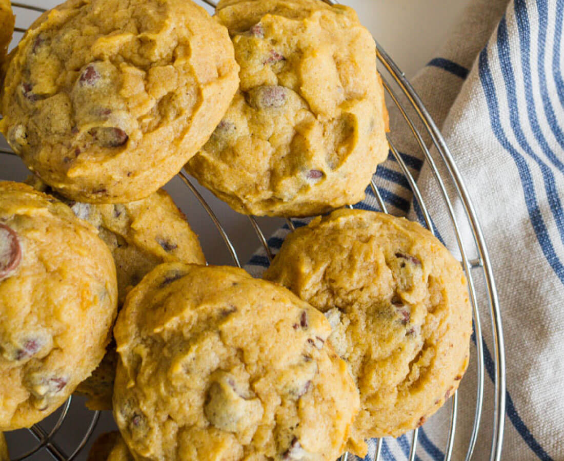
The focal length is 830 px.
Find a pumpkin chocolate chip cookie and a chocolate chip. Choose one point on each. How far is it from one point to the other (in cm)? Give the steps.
Pumpkin chocolate chip cookie: at (384, 311), depth ≈ 24.3 cm
Chocolate chip: at (267, 97), depth ≈ 24.0 cm
Difference across the image ≈ 7.1 cm
Depth difference = 24.3 - 24.0 = 0.3 cm
Distance = √(difference across the image² + depth difference²) = √(7.1² + 0.3²) = 7.1 cm
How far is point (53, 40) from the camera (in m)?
0.23
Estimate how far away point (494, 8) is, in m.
0.33
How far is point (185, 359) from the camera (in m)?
0.22
